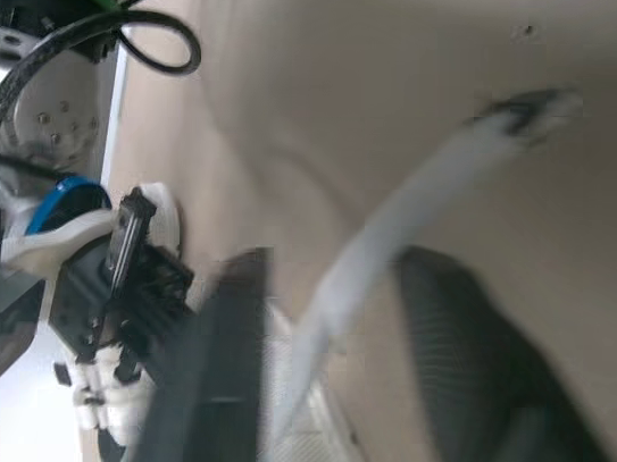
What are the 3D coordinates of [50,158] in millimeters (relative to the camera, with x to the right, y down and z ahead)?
(-140, -40, 240)

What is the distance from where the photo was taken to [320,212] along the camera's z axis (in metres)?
0.196

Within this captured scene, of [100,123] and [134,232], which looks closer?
[134,232]

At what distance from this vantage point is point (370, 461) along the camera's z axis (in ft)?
0.515

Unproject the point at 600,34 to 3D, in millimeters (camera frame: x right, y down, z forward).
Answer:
(67, -45, 105)

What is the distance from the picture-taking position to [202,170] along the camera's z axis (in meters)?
0.326

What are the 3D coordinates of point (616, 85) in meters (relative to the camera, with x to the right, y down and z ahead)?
(0.068, -0.032, 0.101)

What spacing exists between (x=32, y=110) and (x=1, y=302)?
0.110 metres

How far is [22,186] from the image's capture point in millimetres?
230

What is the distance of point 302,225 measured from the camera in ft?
0.681

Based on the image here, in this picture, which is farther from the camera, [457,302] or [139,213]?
[139,213]

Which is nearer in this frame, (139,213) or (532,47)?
(532,47)

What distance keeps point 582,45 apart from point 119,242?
17.5 cm

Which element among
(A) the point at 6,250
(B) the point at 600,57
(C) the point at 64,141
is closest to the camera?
(B) the point at 600,57

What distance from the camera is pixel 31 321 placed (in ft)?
0.600

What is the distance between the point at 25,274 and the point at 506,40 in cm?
19.1

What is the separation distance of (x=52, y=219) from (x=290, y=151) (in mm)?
125

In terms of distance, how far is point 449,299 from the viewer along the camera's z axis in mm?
75

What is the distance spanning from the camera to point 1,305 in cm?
16.1

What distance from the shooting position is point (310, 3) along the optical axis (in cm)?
21.8

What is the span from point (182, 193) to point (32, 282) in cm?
19.0

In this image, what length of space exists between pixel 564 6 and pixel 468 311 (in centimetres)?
8.7

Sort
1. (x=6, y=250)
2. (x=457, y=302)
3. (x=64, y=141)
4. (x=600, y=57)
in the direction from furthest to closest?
1. (x=64, y=141)
2. (x=6, y=250)
3. (x=600, y=57)
4. (x=457, y=302)
